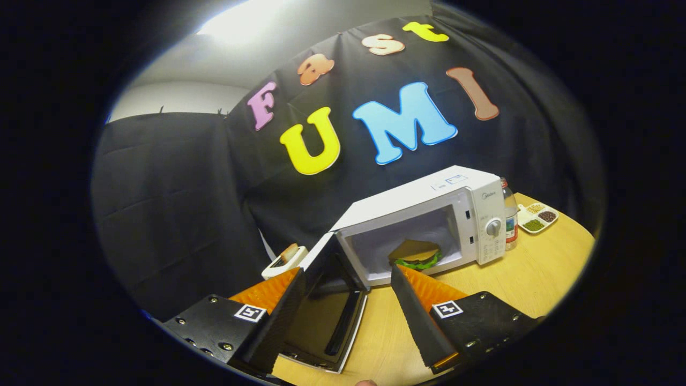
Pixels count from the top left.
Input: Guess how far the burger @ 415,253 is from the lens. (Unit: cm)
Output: The burger @ 415,253 sits about 36.3 centimeters away.
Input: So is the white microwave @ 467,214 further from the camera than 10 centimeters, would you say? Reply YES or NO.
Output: YES
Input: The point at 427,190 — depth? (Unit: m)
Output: That's 0.369 meters.
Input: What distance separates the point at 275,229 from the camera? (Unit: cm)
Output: Its depth is about 95.4 centimeters.
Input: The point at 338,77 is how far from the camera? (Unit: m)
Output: It's roughly 0.637 meters from the lens.
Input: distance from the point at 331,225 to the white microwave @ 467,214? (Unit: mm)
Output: That's roughly 636 millimeters.
